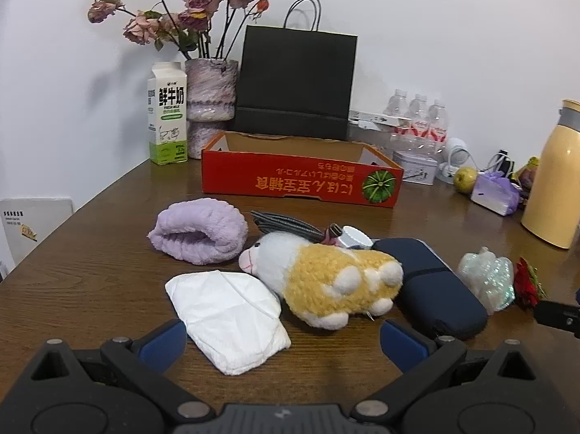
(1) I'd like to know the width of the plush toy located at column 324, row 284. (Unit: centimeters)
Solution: 5.9cm
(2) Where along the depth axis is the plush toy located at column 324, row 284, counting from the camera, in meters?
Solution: 0.201m
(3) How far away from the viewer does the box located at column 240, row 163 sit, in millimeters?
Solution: 441mm
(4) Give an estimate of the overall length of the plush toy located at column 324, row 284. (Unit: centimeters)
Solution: 13.1cm
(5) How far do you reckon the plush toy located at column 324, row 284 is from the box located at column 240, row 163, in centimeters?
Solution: 29.8cm
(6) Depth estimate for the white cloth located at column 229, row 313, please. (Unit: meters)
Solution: 0.220m
